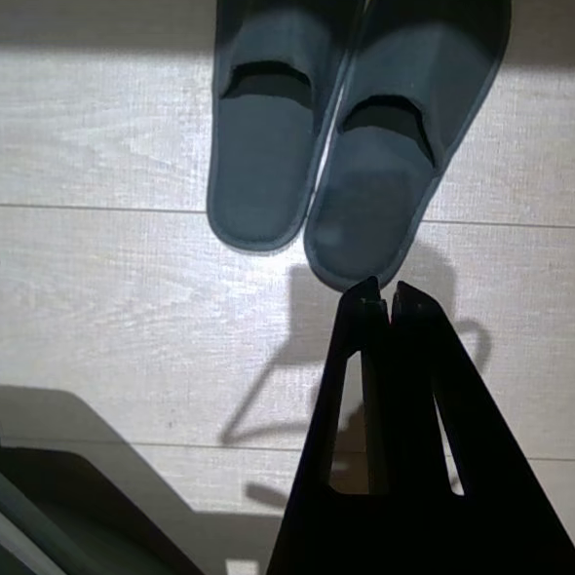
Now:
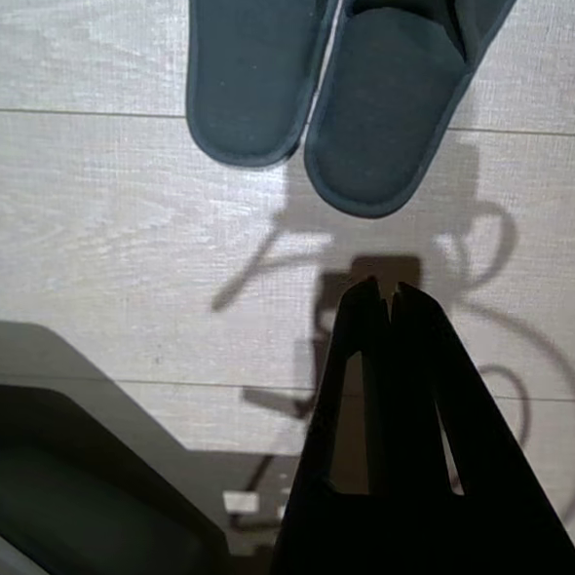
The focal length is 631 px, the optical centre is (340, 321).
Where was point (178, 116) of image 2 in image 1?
[199, 211]
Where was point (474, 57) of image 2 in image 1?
[441, 163]
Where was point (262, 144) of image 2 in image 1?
[269, 232]
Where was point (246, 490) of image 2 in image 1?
[246, 558]
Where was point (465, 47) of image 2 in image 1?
[433, 156]
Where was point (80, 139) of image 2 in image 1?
[116, 230]
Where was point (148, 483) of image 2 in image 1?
[154, 545]
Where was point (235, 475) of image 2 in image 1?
[237, 539]
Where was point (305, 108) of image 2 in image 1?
[304, 204]
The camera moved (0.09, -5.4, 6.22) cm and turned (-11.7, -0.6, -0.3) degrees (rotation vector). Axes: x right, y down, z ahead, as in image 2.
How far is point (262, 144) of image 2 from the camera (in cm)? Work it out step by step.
Same point in image 1: (269, 232)
Lens distortion: small
Without the rotation = (269, 232) rotated by (11.7, 0.6, 0.3) degrees = (273, 95)
Disparity in y = 95 - 144 = -49 px
Pixels from centre = 95 - 321 = -226 px
Depth = (focal length × move down - pixels from centre × move ahead) / disparity = (631 × (-5.4) - (-226) × 6.22) / (-49) = (-3407.4 - (-1405.72)) / (-49) = -2001.68 / (-49) = 40.9 cm
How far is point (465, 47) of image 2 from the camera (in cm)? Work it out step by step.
Same point in image 1: (433, 156)
Lens distortion: small
Without the rotation = (433, 156) rotated by (11.7, 0.6, 0.3) degrees = (449, 9)
Disparity in y = 9 - 47 = -38 px
Pixels from centre = 9 - 321 = -312 px
Depth = (focal length × move down - pixels from centre × move ahead) / disparity = (631 × (-5.4) - (-312) × 6.22) / (-38) = (-3407.4 - (-1940.64)) / (-38) = -1466.76 / (-38) = 38.6 cm
